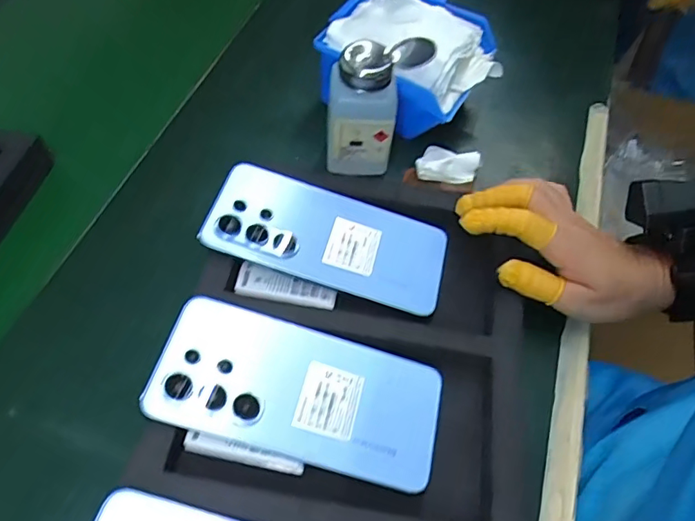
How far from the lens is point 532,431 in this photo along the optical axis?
320 millimetres

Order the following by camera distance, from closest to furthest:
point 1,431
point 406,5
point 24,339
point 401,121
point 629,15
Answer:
point 1,431 < point 24,339 < point 401,121 < point 406,5 < point 629,15

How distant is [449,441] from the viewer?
30.8 centimetres

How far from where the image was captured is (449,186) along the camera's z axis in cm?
44.6

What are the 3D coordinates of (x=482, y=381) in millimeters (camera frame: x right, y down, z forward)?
(86, 77, 324)

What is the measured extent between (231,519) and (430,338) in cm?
15.7

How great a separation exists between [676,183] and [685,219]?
66.7cm

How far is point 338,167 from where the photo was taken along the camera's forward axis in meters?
0.436

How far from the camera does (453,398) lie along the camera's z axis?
32.1cm

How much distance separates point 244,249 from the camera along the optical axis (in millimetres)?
354

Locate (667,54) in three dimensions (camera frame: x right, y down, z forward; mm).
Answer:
(476, -306, 758)

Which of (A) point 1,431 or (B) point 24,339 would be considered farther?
(B) point 24,339

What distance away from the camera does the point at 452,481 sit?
295 mm

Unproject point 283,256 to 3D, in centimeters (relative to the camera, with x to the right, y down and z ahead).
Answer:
(-4.4, -0.2, 35.5)

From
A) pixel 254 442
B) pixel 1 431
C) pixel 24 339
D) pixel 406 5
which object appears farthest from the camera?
pixel 406 5

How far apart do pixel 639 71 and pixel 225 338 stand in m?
0.851

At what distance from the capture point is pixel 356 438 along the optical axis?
0.302 meters

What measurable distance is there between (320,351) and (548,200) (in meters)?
0.188

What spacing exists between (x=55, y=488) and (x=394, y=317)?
23.3cm

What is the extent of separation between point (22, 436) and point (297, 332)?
185 millimetres

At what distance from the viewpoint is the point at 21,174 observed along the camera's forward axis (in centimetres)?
42.8

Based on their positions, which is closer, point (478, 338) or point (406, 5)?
point (478, 338)

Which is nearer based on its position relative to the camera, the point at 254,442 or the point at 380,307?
the point at 254,442
